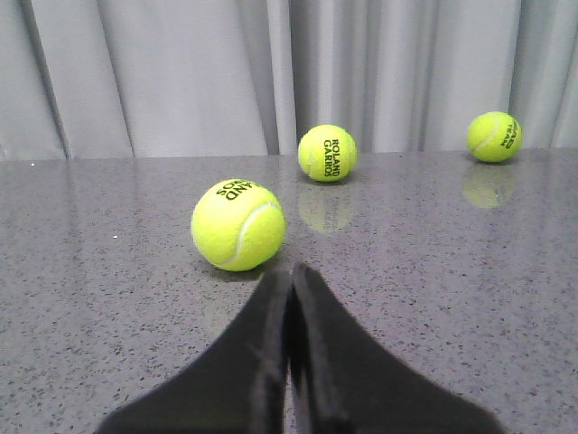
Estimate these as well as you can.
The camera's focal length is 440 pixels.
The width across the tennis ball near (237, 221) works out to 65 mm.
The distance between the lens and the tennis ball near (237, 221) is 300 mm.
